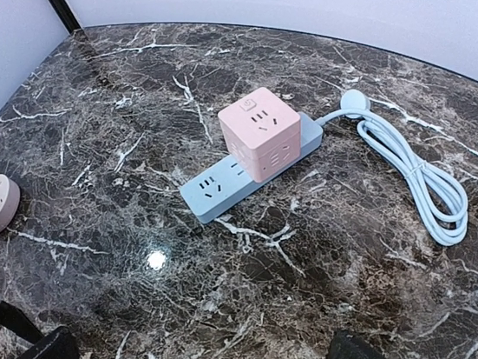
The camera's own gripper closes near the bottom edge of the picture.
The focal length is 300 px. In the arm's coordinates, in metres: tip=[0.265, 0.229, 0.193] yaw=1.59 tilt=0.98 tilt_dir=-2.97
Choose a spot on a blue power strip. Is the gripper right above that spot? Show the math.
Blue power strip: pixel (237, 176)
Spot straight below the gripper: (250, 350)
Offset right in the image ≈ -0.001 m
Offset up in the image ≈ 0.173 m
Image right, in the arm's axes = (cos(yaw), sin(yaw)) = (cos(1.59), sin(1.59)) = (-0.019, 1.000)
Image up, in the arm's axes = (-sin(yaw), cos(yaw)) = (-1.000, -0.019)
Move = offset right × image right + offset up × image up = -0.001 × (-0.019, 1.000) + 0.173 × (-1.000, -0.019) = (-0.173, -0.004) m
Target = tip + move = (0.265, 0.229) + (-0.173, -0.004) = (0.092, 0.225) m
Distance to move = √((-0.173)² + (-0.004)²) = 0.173 m
Lined up (within 0.02 m)? 0.173 ≥ 0.02, so no
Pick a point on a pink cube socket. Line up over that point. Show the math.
Pink cube socket: pixel (259, 132)
Spot straight below the gripper: (250, 350)
Offset right in the image ≈ 0.028 m
Offset up in the image ≈ 0.176 m
Image right, in the arm's axes = (cos(yaw), sin(yaw)) = (cos(1.59), sin(1.59)) = (-0.019, 1.000)
Image up, in the arm's axes = (-sin(yaw), cos(yaw)) = (-1.000, -0.019)
Move = offset right × image right + offset up × image up = 0.028 × (-0.019, 1.000) + 0.176 × (-1.000, -0.019) = (-0.177, 0.025) m
Target = tip + move = (0.265, 0.229) + (-0.177, 0.025) = (0.088, 0.254) m
Distance to move = √((-0.177)² + 0.025²) = 0.179 m
Lined up before moving (within 0.02 m)? 0.179 ≥ 0.02, so no
